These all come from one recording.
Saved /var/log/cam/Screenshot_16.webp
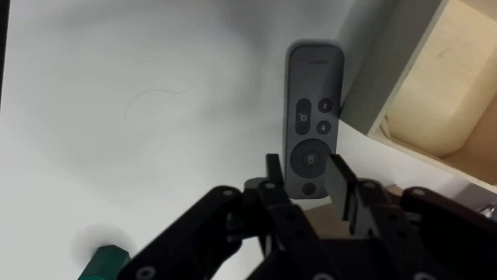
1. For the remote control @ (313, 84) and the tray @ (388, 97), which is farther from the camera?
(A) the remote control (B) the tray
(A) the remote control
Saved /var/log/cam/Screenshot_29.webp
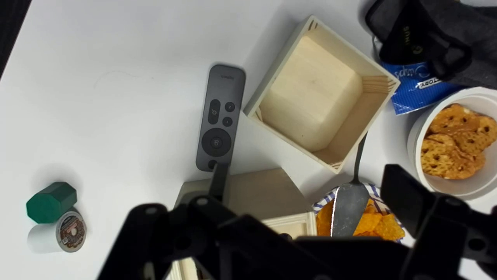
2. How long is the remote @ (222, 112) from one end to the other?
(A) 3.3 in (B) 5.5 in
(B) 5.5 in
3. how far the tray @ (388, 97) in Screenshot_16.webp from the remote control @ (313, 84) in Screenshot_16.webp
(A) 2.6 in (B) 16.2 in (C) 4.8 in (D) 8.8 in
(A) 2.6 in
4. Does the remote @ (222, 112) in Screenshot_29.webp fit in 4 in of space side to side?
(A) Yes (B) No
(A) Yes
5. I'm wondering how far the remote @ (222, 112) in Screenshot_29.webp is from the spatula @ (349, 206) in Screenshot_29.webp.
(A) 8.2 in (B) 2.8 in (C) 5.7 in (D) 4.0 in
(A) 8.2 in
